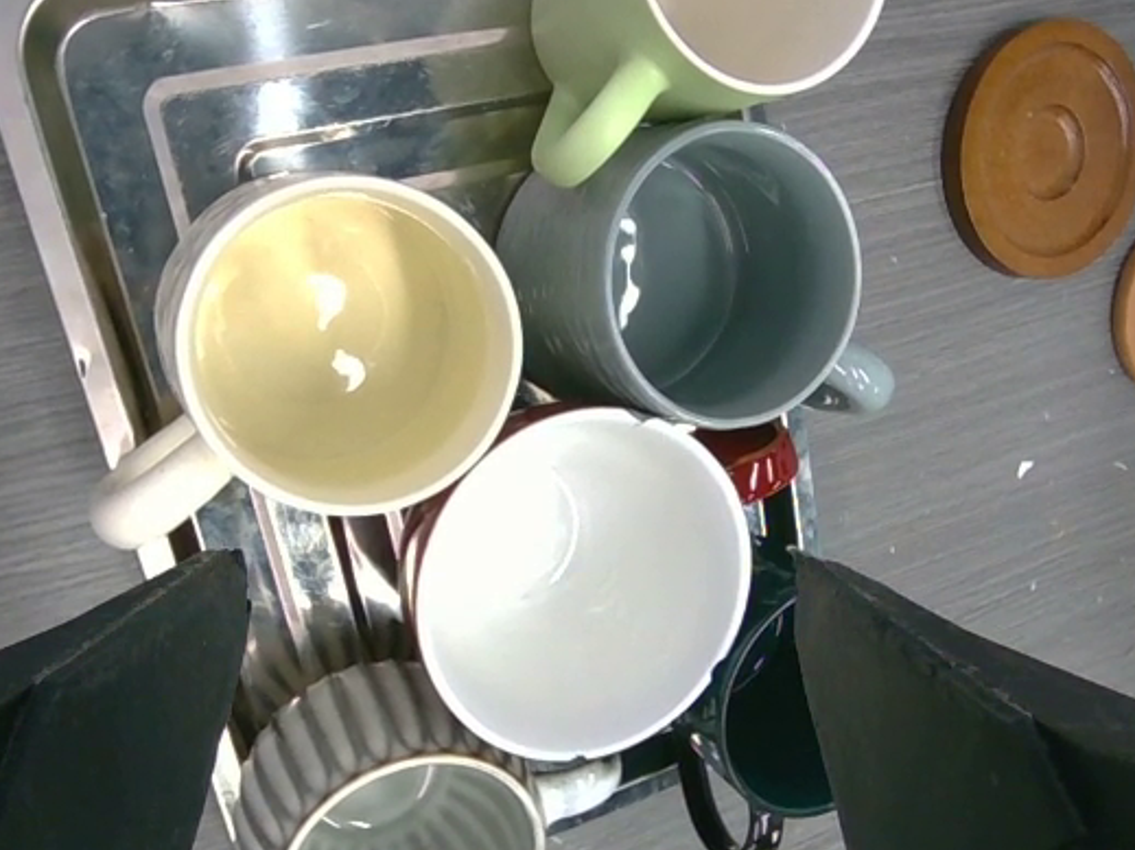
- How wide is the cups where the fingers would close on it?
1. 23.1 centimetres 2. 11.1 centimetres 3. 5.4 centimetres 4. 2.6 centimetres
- 2
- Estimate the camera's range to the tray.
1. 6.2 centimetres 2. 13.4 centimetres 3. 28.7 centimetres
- 3
